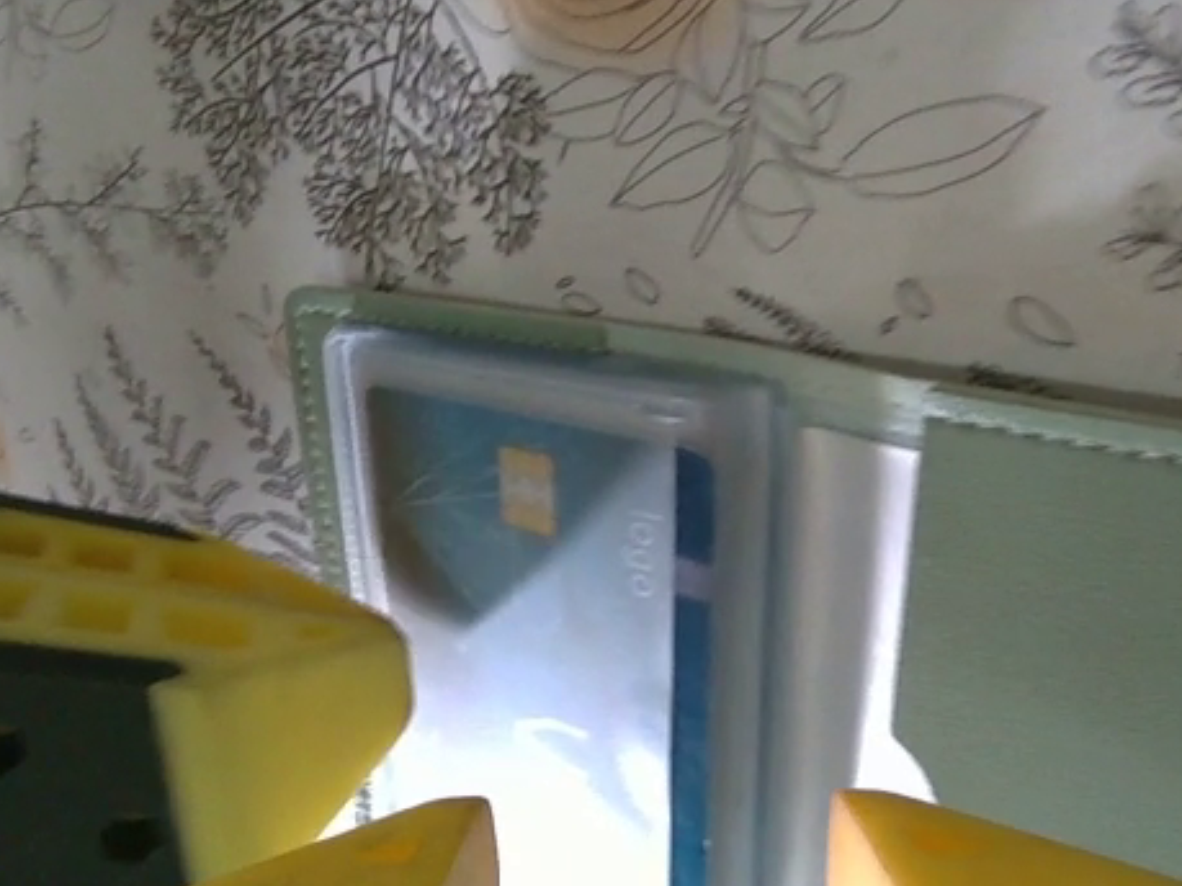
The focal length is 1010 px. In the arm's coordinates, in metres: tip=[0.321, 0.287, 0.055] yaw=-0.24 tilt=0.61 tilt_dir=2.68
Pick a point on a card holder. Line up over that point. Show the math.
Card holder: pixel (1162, 645)
Going straight down, the gripper lands at: (817, 682)
Gap right in the picture ≈ 0.035 m
Gap up in the picture ≈ 0.015 m
Picture right, in the arm's axes = (cos(yaw), sin(yaw)) = (cos(-0.24), sin(-0.24)) = (0.971, -0.238)
Picture up, in the arm's axes = (-sin(yaw), cos(yaw)) = (0.238, 0.971)
Move = gap right × picture right + gap up × picture up = 0.035 × (0.971, -0.238) + 0.015 × (0.238, 0.971) = (0.038, 0.006) m
New position = tip + move = (0.321, 0.287) + (0.038, 0.006) = (0.359, 0.293) m
Distance to move = √(0.038² + 0.006²) = 0.038 m
Already lined up (within 0.02 m)? 0.038 ≥ 0.02, so no
